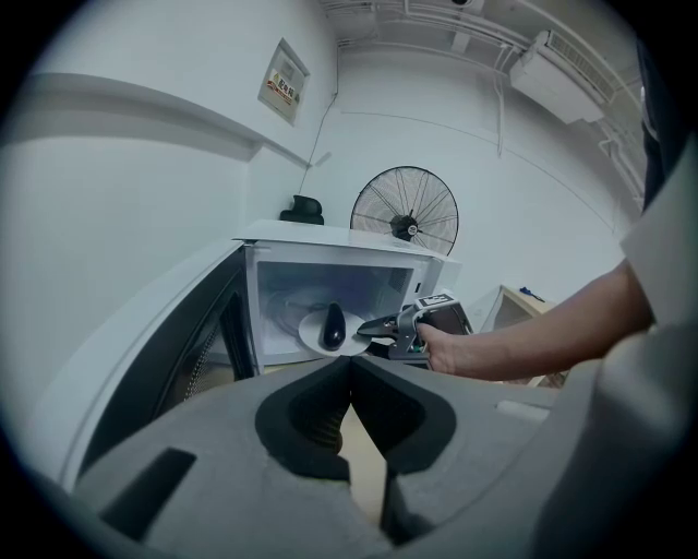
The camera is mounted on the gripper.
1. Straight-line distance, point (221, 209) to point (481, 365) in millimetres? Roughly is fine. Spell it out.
One thousand two hundred ninety-six millimetres
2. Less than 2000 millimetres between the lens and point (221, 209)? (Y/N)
Y
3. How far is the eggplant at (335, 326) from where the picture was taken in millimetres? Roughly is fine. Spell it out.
Three hundred two millimetres
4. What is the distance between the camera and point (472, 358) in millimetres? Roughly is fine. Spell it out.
One hundred fifty-nine millimetres
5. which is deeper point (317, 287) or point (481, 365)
Point (317, 287)
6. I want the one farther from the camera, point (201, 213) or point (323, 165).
Point (323, 165)
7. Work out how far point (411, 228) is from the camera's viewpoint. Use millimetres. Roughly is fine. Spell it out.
One thousand eighty-seven millimetres
